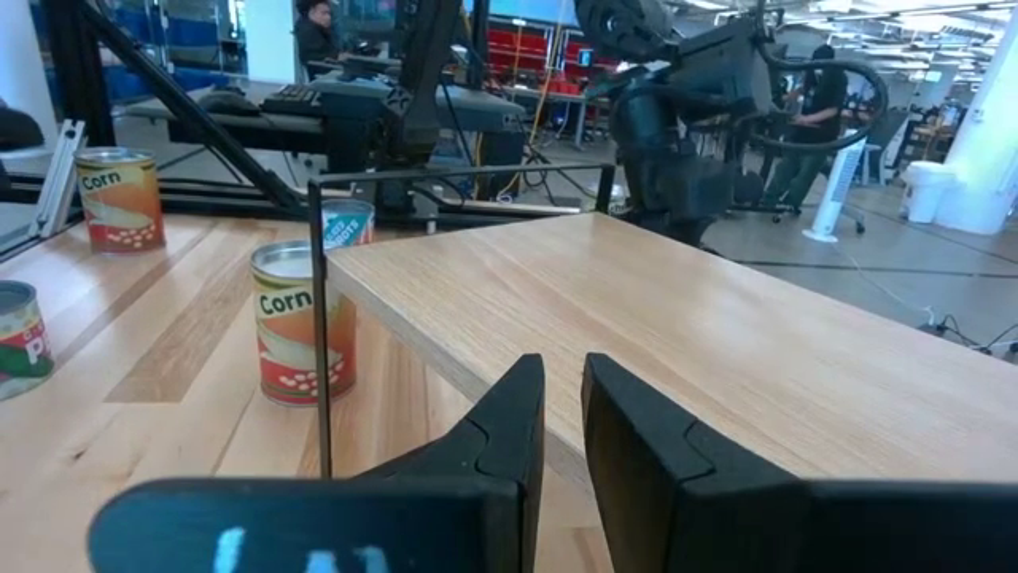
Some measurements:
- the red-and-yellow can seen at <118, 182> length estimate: 10.9 cm
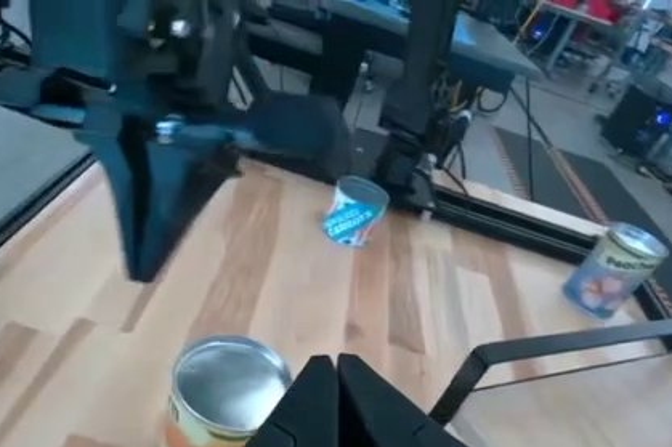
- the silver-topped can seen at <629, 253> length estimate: 11.7 cm
